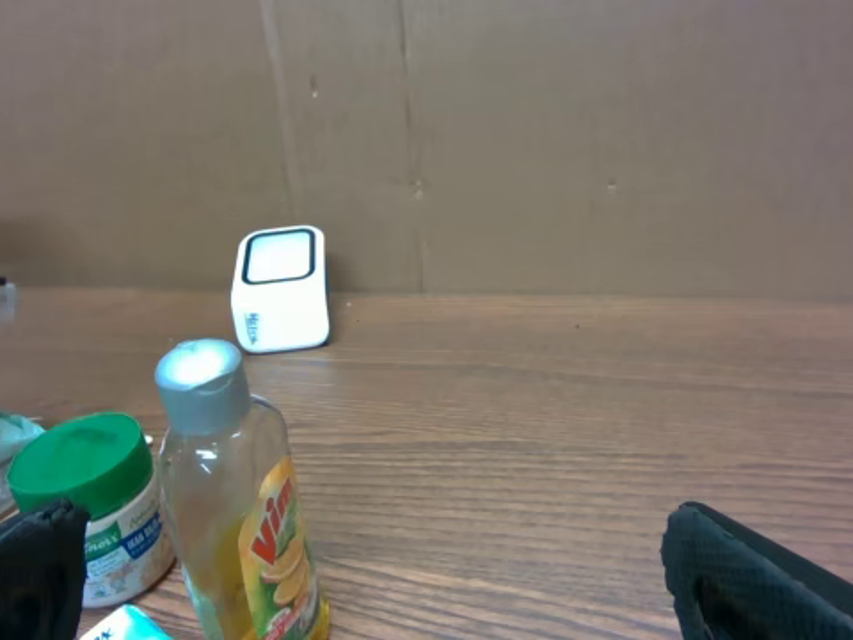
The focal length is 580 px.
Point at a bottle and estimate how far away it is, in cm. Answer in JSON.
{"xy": [226, 472], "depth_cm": 21.2}
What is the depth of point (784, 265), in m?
0.540
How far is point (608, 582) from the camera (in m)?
0.292
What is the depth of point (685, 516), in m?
0.089
